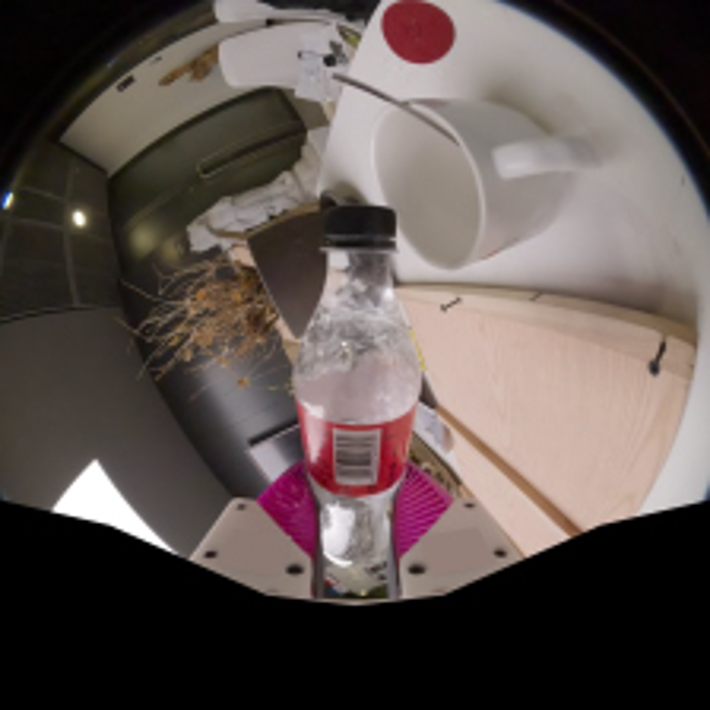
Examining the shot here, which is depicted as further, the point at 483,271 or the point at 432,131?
the point at 483,271

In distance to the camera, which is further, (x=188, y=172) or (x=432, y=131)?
(x=188, y=172)

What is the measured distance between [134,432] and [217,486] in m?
1.17

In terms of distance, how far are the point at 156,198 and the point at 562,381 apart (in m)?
3.67

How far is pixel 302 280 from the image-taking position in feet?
1.39

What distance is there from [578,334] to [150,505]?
2.48 metres

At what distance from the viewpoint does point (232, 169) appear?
229.1 centimetres

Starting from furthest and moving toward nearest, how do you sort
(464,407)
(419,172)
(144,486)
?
(144,486)
(464,407)
(419,172)

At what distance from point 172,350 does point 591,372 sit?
117.63 inches

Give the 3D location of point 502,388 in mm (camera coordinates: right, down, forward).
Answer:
(166, 40, 283)

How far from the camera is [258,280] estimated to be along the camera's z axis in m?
0.46

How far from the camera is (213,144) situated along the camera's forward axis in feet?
7.07

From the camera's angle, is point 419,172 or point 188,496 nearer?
point 419,172

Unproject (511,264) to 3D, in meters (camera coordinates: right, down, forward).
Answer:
(0.123, -0.071, 0.187)

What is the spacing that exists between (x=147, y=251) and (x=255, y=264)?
119.84 inches

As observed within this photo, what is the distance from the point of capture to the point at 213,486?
95.46 inches

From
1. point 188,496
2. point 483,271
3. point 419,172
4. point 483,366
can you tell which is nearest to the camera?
point 419,172

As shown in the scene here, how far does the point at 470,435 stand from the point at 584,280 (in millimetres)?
365

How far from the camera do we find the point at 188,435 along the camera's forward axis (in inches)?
97.82

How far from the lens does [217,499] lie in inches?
92.52

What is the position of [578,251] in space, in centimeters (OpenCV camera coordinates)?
(13.5, -6.2, 11.7)

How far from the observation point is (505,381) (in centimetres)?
27.1

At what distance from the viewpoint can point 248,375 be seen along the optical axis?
251.9 centimetres
